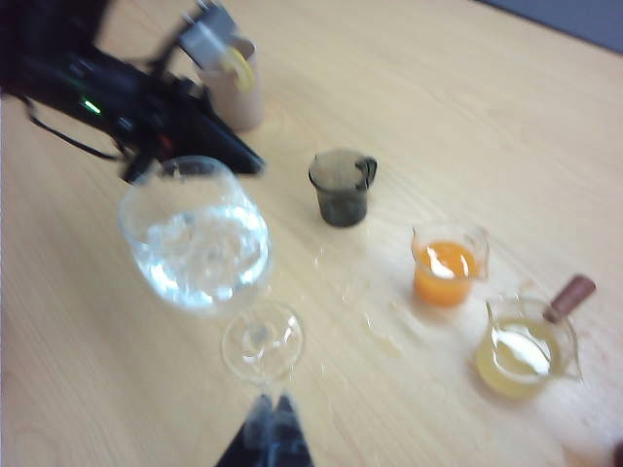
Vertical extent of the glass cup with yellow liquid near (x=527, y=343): 5 centimeters
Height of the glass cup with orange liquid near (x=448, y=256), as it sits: 5 centimeters
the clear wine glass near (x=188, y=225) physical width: 7 centimeters
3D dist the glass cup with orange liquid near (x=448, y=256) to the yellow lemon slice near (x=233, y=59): 30 centimeters
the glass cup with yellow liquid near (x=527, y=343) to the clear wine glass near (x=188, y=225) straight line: 26 centimeters
